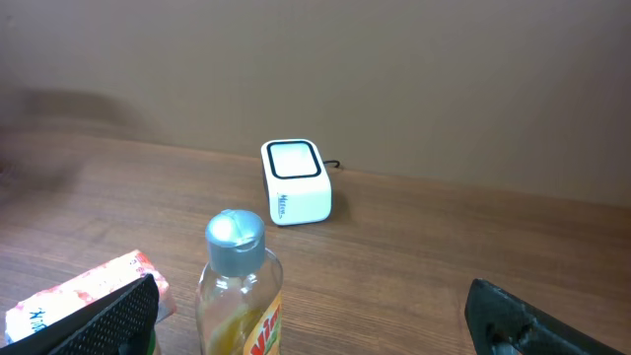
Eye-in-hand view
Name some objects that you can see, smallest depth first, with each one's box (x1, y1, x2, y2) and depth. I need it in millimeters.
clear plastic bottle: [196, 210, 283, 355], 175 mm
pink and white packet: [5, 249, 176, 344], 176 mm
white cube device: [261, 139, 332, 226], 444 mm

